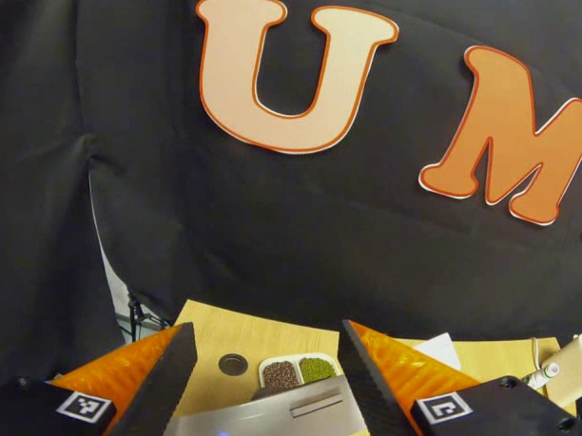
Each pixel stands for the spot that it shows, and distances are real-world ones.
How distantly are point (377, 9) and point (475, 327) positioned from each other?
759 millimetres

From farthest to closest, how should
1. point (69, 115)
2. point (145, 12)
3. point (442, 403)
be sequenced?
point (69, 115) → point (145, 12) → point (442, 403)

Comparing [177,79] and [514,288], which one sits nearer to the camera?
[177,79]

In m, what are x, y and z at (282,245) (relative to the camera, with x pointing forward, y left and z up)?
(0.574, 0.015, -0.060)

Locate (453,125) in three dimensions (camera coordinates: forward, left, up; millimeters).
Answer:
(379, -239, 147)

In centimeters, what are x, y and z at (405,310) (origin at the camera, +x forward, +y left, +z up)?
(60.2, -25.1, -22.8)

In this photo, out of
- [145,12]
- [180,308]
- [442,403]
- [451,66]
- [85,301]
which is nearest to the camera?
[442,403]

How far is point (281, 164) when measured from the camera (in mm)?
479

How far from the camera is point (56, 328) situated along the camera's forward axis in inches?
22.46

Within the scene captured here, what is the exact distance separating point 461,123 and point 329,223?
28.8 centimetres

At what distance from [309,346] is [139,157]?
1.794 ft

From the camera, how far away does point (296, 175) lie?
0.484 meters

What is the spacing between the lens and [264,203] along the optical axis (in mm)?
529

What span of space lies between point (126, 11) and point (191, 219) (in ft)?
1.646

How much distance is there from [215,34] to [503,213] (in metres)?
0.572

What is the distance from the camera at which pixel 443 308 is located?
0.576 m

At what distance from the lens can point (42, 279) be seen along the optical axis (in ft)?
1.664

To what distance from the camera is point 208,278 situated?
726 mm

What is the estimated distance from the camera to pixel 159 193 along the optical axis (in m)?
0.618

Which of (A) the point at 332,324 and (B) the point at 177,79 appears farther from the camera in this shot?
(A) the point at 332,324

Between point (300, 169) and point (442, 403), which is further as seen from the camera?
point (300, 169)

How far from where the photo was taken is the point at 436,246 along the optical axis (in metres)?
0.495

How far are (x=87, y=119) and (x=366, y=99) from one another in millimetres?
545
